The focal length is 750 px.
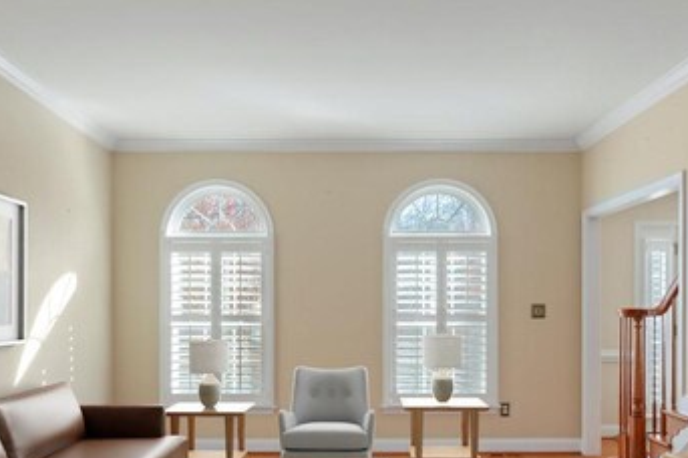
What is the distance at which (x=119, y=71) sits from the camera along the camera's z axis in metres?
5.22

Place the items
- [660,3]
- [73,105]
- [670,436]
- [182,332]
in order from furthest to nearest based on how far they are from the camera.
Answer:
[182,332], [73,105], [670,436], [660,3]

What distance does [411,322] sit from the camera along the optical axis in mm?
7181

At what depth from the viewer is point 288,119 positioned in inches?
256

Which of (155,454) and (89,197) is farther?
(89,197)

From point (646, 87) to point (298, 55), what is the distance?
2.60 m

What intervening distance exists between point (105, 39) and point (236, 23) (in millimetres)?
866

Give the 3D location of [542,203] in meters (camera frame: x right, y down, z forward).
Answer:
(1.91, -0.23, 7.28)

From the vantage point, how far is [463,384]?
23.3 feet

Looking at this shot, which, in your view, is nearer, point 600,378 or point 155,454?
point 155,454

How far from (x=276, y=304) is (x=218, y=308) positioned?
565 mm

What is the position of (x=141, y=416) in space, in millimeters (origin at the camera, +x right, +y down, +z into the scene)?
(-1450, 1351, 5272)

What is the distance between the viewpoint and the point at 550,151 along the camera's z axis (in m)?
7.32

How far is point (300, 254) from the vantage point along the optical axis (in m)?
7.20

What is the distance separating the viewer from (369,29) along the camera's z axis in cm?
444

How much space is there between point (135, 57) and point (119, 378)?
346cm

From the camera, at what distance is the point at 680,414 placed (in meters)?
4.92

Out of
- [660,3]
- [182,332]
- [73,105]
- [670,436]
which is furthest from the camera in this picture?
[182,332]

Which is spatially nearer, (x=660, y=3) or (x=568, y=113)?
(x=660, y=3)

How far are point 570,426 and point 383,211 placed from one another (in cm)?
274

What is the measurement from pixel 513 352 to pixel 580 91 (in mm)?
2616

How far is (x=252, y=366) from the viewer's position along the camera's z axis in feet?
23.3

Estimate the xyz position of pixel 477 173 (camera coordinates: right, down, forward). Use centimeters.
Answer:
(129, -52, 730)
